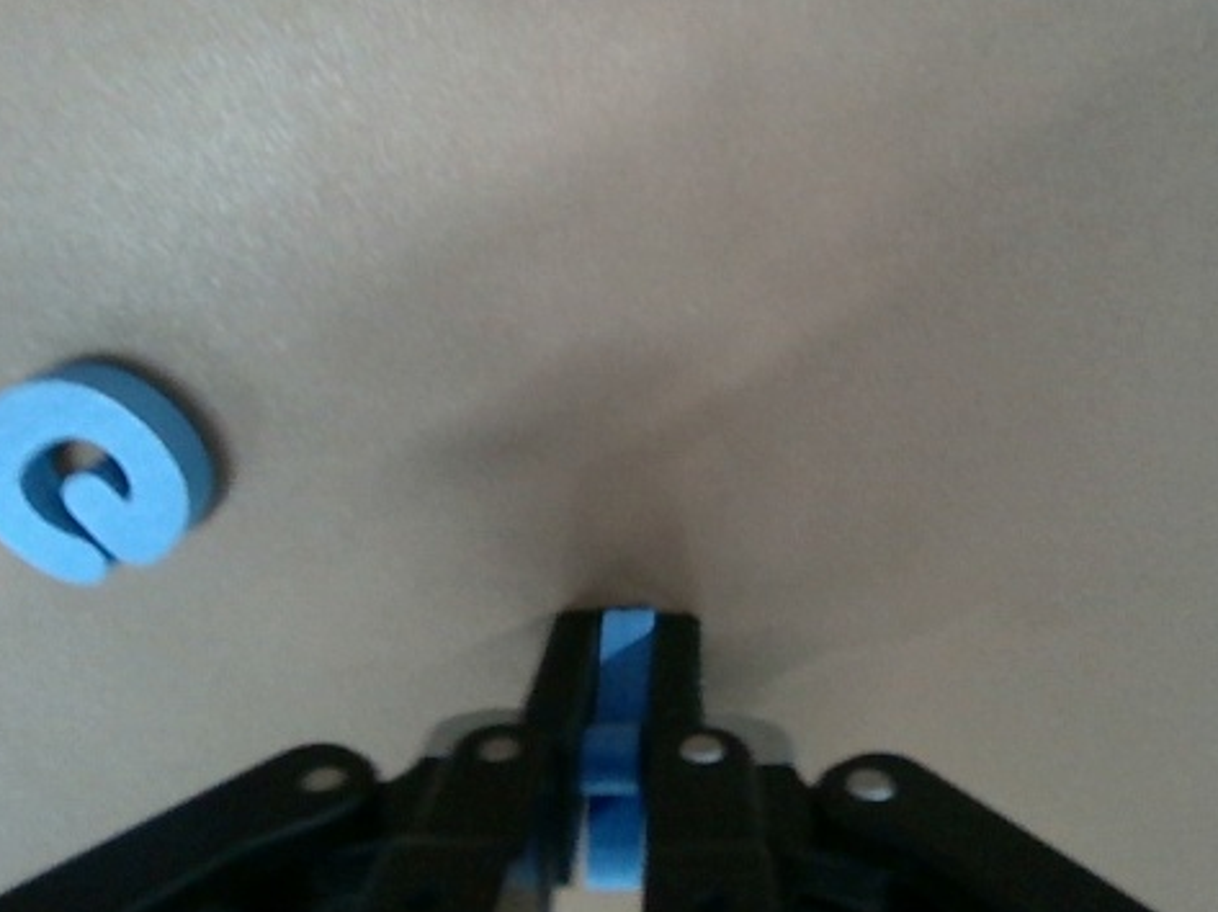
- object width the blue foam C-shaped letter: 0.031 m.
